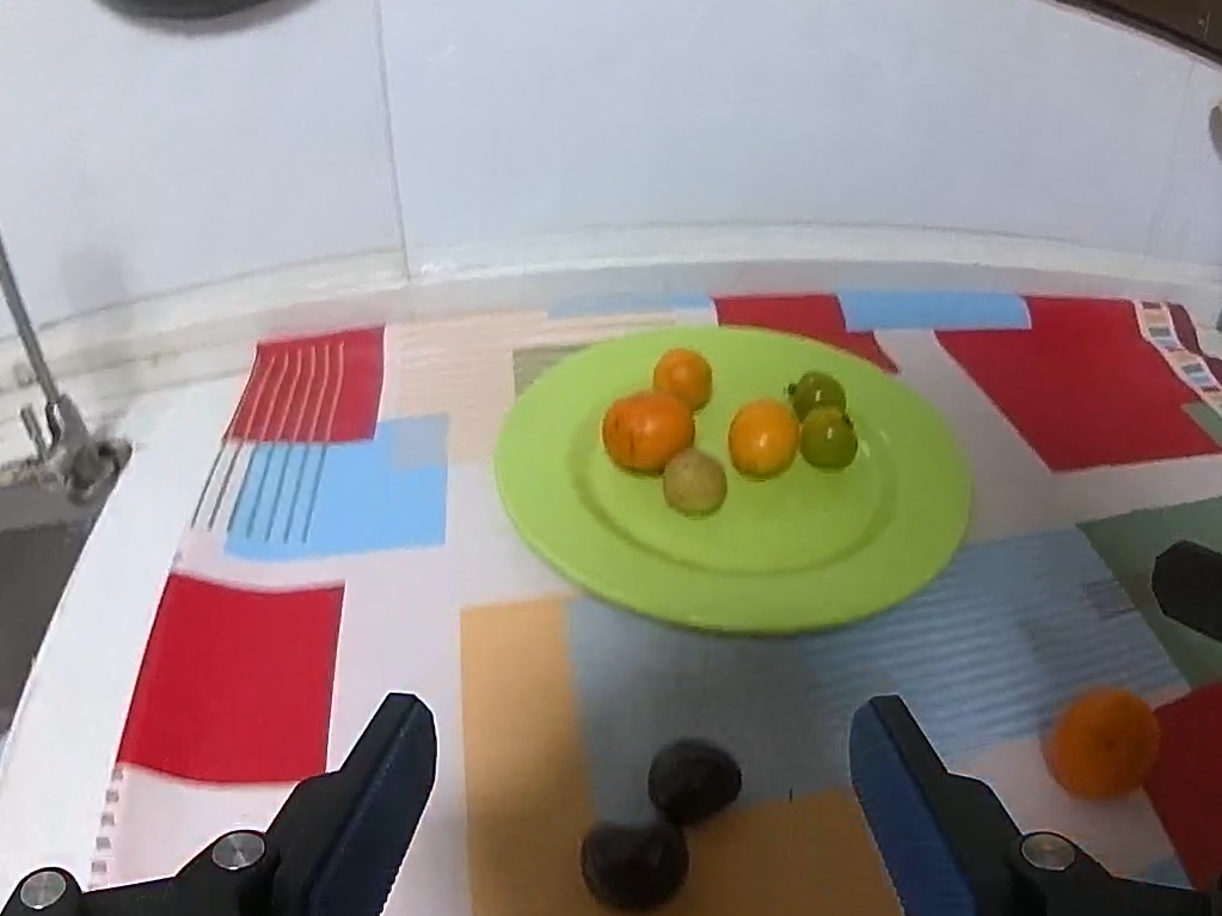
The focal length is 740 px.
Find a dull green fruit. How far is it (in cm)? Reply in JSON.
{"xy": [694, 479], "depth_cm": 30.6}
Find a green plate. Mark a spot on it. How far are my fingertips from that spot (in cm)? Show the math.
Where the fingertips would meet: pixel (641, 707), depth ≈ 13.1 cm
Green plate: pixel (800, 549), depth ≈ 30.4 cm
Ahead = object depth - fingertip depth = 30.4 - 13.1 = 17.3 cm
Right of the fingertips ≈ 6.7 cm
Down from the fingertips ≈ -2.1 cm
Distance = √(ahead² + right² + down²) = √(17.3² + 6.7² + (-2.1)²) = 18.7 cm
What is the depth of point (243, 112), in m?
0.331
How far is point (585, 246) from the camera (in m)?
0.436
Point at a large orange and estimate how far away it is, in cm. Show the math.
Pixel: (648, 425)
Edge pixels: (612, 457), (680, 401)
Span in the image = √((680 - 612)² + (457 - 401)²) = 88 px
Physical span ≈ 3.9 cm
Depth = focal length · physical span / span in the image = 740 · 3.9 / 88 = 32.8 cm
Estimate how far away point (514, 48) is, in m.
0.344
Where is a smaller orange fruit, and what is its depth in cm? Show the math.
Pixel: (767, 425)
Edge pixels: (763, 398), (763, 478)
Span in the image = 478 - 398 = 80 px
Physical span ≈ 3.7 cm
Depth = focal length · physical span / span in the image = 740 · 3.7 / 80 = 34.2 cm
